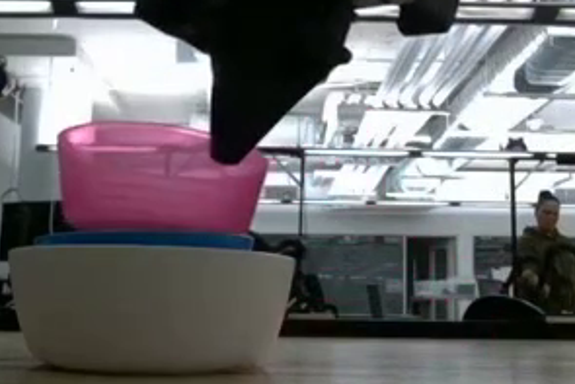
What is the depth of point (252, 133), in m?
0.317
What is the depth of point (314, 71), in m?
0.320
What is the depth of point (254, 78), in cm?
30.4
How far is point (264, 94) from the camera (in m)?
0.311
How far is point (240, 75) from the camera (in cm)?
30.7
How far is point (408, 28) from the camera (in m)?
0.291
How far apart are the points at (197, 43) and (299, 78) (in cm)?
11.0
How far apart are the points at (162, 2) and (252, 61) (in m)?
0.084
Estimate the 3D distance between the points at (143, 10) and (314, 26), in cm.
12.2
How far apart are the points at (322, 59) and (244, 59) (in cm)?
4.1
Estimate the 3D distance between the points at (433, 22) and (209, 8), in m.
0.111
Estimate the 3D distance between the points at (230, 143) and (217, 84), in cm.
3.3
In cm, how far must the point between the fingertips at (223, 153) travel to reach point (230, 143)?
0.8
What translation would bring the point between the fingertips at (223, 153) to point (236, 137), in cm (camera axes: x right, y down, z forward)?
0.7, -0.7, -0.5
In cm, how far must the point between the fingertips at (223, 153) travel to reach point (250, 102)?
2.9
